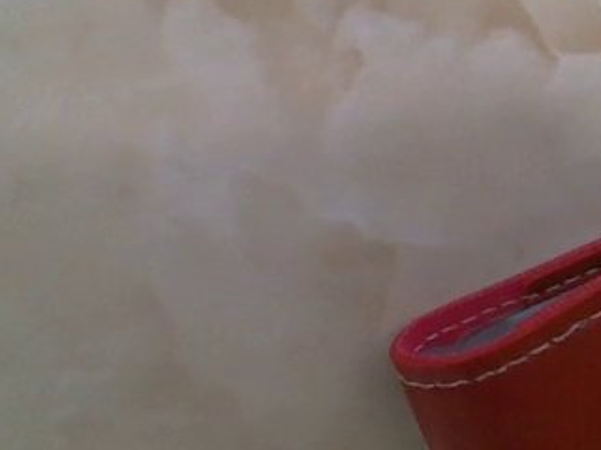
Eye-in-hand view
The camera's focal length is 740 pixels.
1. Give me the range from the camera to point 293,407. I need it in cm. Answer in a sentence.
From the viewpoint of this photo, point 293,407 is 10.2 cm away.
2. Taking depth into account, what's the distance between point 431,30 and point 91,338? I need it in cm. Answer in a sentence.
The estimated distance from point 91,338 to point 431,30 is 5.9 cm.
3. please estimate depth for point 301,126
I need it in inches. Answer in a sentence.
Measured from the camera, point 301,126 is 3.7 in away.
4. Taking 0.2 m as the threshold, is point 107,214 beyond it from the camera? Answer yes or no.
no
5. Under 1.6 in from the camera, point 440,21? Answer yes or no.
no
